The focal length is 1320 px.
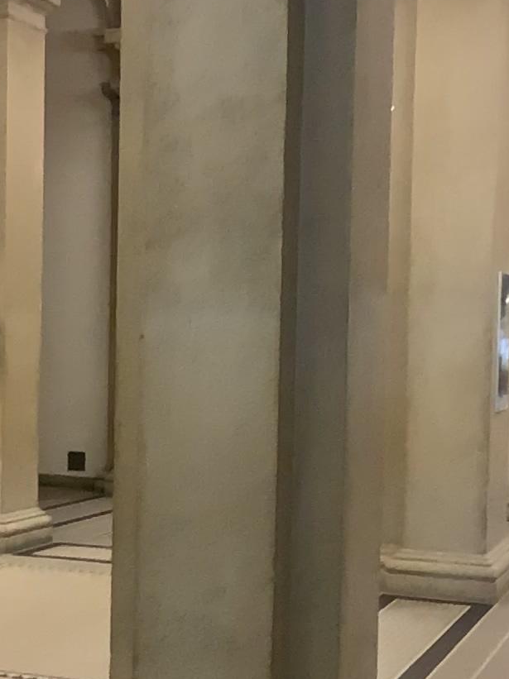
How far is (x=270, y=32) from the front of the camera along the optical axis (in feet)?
14.7

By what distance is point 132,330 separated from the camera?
15.4 feet

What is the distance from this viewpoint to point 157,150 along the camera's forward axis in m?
4.62

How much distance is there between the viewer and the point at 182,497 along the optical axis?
459 centimetres

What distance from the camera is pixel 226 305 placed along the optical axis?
4513 mm

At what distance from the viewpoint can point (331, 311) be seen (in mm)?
4548

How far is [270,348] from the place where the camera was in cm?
446

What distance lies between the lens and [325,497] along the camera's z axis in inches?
180
